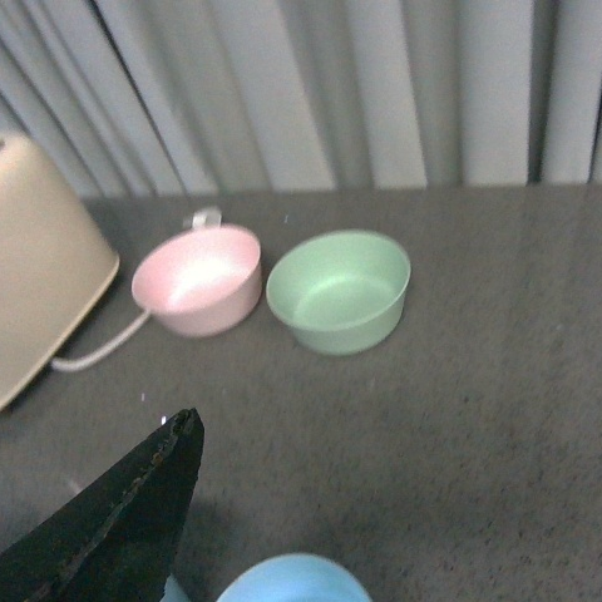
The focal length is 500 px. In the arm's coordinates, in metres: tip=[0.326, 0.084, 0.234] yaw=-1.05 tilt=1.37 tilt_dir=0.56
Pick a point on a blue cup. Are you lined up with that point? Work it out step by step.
Blue cup: pixel (292, 581)
Where the gripper would land if lowered vertically: below the picture
Error right in the picture ≈ -0.061 m
Error up in the picture ≈ 0.024 m
Picture right, in the arm's axes = (cos(yaw), sin(yaw)) = (cos(-1.05), sin(-1.05)) = (0.498, -0.867)
Picture up, in the arm's axes = (-sin(yaw), cos(yaw)) = (0.867, 0.498)
Move = error right × picture right + error up × picture up = -0.061 × (0.498, -0.867) + 0.024 × (0.867, 0.498) = (-0.010, 0.065) m
Goal = tip + move = (0.326, 0.084) + (-0.010, 0.065) = (0.316, 0.149) m
Length of the move = √((-0.010)² + 0.065²) = 0.066 m
Lined up (within 0.02 m)? 0.066 ≥ 0.02, so no
